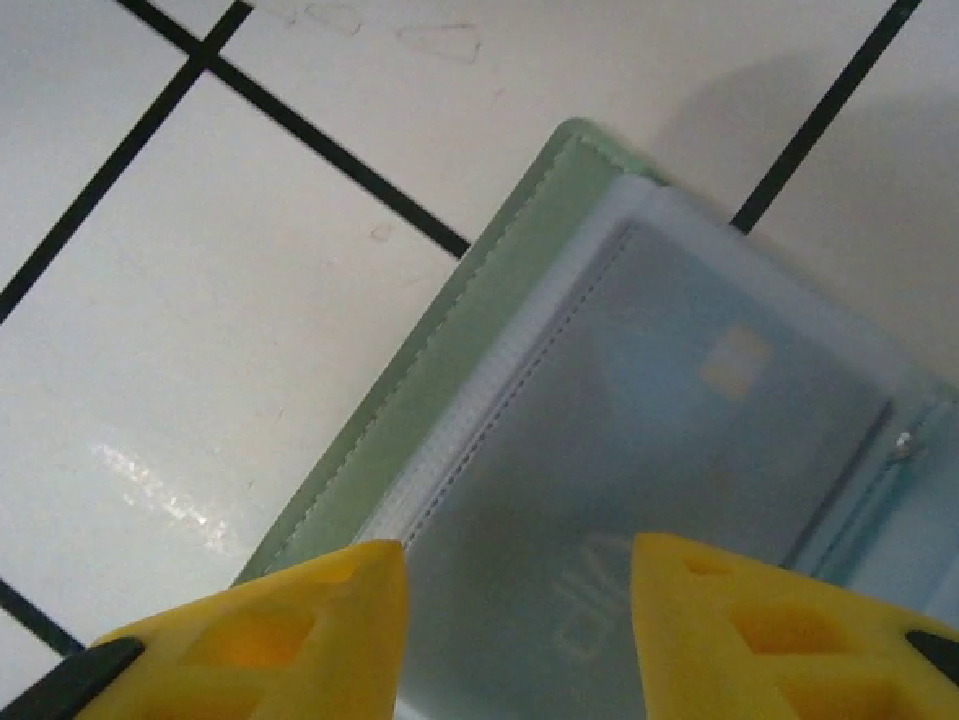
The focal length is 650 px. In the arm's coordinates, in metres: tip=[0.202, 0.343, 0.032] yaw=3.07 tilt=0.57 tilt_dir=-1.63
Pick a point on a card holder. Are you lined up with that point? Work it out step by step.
Card holder: pixel (468, 378)
Spot straight below the gripper: (515, 564)
Error right in the picture ≈ -0.007 m
Error up in the picture ≈ 0.029 m
Picture right, in the arm's axes = (cos(yaw), sin(yaw)) = (cos(3.07), sin(3.07)) = (-0.997, 0.072)
Picture up, in the arm's axes = (-sin(yaw), cos(yaw)) = (-0.072, -0.997)
Move = error right × picture right + error up × picture up = -0.007 × (-0.997, 0.072) + 0.029 × (-0.072, -0.997) = (0.005, -0.029) m
Goal = tip + move = (0.202, 0.343) + (0.005, -0.029) = (0.207, 0.314) m
Length of the move = √(0.005² + (-0.029)²) = 0.029 m
Lined up (within 0.02 m)? 0.029 ≥ 0.02, so no
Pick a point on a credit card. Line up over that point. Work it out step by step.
Credit card: pixel (699, 458)
Spot straight below the gripper: (515, 564)
Error right in the picture ≈ 0.030 m
Error up in the picture ≈ 0.015 m
Picture right, in the arm's axes = (cos(yaw), sin(yaw)) = (cos(3.07), sin(3.07)) = (-0.997, 0.072)
Picture up, in the arm's axes = (-sin(yaw), cos(yaw)) = (-0.072, -0.997)
Move = error right × picture right + error up × picture up = 0.030 × (-0.997, 0.072) + 0.015 × (-0.072, -0.997) = (-0.031, -0.013) m
Goal = tip + move = (0.202, 0.343) + (-0.031, -0.013) = (0.171, 0.330) m
Length of the move = √((-0.031)² + (-0.013)²) = 0.034 m
Lined up to begin with (within 0.02 m)? 0.034 ≥ 0.02, so no
